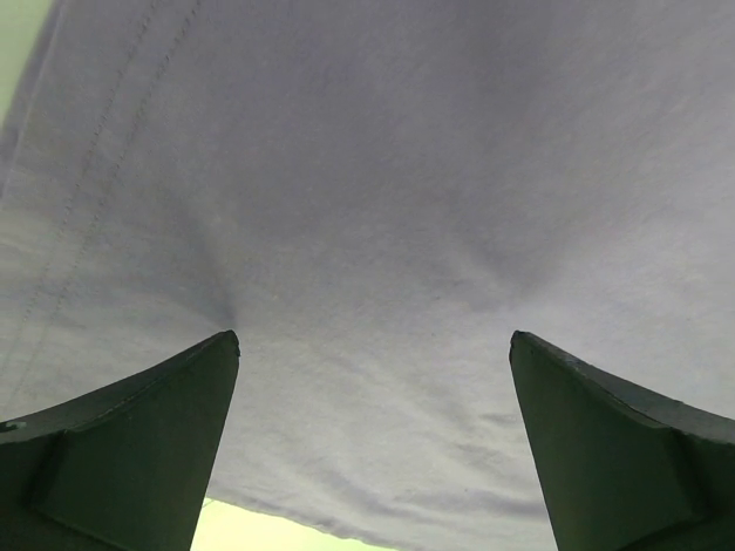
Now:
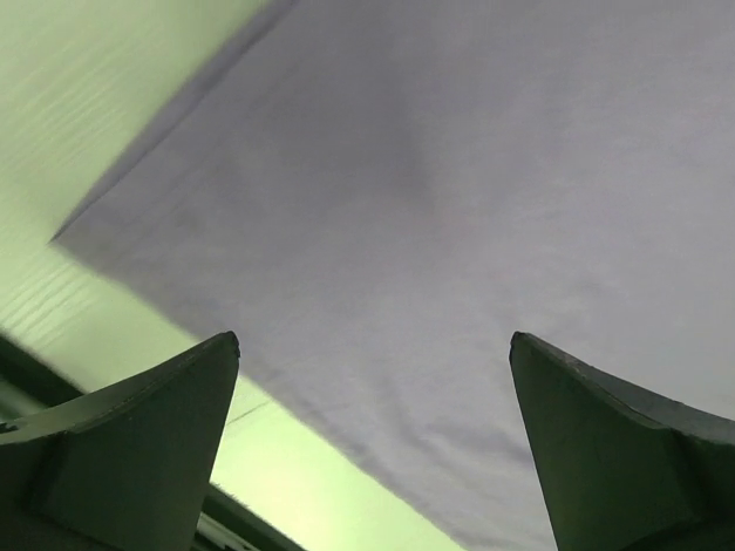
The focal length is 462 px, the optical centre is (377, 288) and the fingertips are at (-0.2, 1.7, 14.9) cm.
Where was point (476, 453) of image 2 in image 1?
[459, 510]
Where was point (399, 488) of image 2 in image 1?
[385, 542]
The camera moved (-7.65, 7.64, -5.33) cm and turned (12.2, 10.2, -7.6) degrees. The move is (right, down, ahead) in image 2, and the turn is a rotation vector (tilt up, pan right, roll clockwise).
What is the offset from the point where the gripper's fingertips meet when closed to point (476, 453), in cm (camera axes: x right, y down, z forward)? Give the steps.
Match in image 1: (459, 510)
Lens distortion: small
With the camera's turn undone = (459, 510) rotated by (-12.2, -10.2, 7.6) degrees = (341, 649)
Shift in y = 649 - 453 = 196 px
Pixels from centre = 649 - 288 = 361 px
Depth = (focal length · move down - pixels from centre · move ahead) / shift = (462 · 7.64 - 361 · (-5.33)) / 196 = (3529.68 - (-1924.13)) / 196 = 5453.81 / 196 = 27.8 cm
Right of the camera = (x - centre x) · depth / focal length = (476 - 377) · 27.8 / 462 = 6.0 cm
Down from the camera = (y - centre y) · depth / focal length = (453 - 288) · 27.8 / 462 = 9.9 cm
Offset = (right, down, depth) - fingertips = (6.0, 9.9, 27.8) - (-0.2, 1.7, 14.9) = (6.2, 8.2, 12.9) cm
Would the fingertips close on that exact spot? no
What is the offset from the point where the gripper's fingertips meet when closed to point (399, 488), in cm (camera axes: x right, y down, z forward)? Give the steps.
Match in image 1: (385, 542)
Lens distortion: small
With the camera's turn undone = (385, 542) rotated by (-12.2, -10.2, 7.6) degrees = (249, 690)
Shift in y = 690 - 488 = 202 px
Pixels from centre = 690 - 288 = 402 px
Depth = (focal length · move down - pixels from centre · move ahead) / shift = (462 · 7.64 - 402 · (-5.33)) / 202 = (3529.68 - (-2142.66)) / 202 = 5672.34 / 202 = 28.1 cm
Right of the camera = (x - centre x) · depth / focal length = (399 - 377) · 28.1 / 462 = 1.3 cm
Down from the camera = (y - centre y) · depth / focal length = (488 - 288) · 28.1 / 462 = 12.2 cm
Offset = (right, down, depth) - fingertips = (1.3, 12.2, 28.1) - (-0.2, 1.7, 14.9) = (1.5, 10.5, 13.2) cm
Would the fingertips close on that exact spot? no
